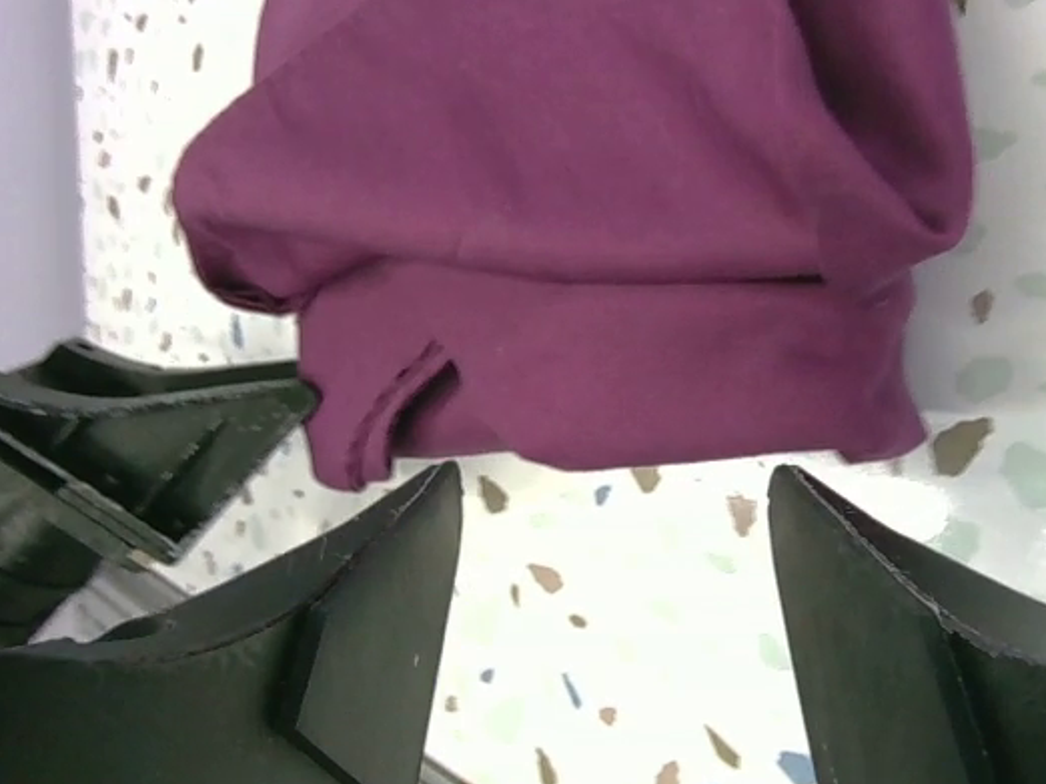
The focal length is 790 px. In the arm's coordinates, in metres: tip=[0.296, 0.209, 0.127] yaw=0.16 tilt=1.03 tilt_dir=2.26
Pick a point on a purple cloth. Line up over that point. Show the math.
Purple cloth: pixel (590, 175)
Spot straight below the gripper: (779, 452)
Gap right in the picture ≈ -0.043 m
Gap up in the picture ≈ 0.071 m
Picture right, in the arm's axes = (cos(yaw), sin(yaw)) = (cos(0.16), sin(0.16)) = (0.987, 0.159)
Picture up, in the arm's axes = (-sin(yaw), cos(yaw)) = (-0.159, 0.987)
Move = gap right * picture right + gap up * picture up = -0.043 * (0.987, 0.159) + 0.071 * (-0.159, 0.987) = (-0.054, 0.063) m
Target = tip + move = (0.296, 0.209) + (-0.054, 0.063) = (0.242, 0.272) m
Distance to move = sqrt((-0.054)^2 + 0.063^2) = 0.083 m
Lined up before moving (within 0.02 m)? 0.083 >= 0.02, so no
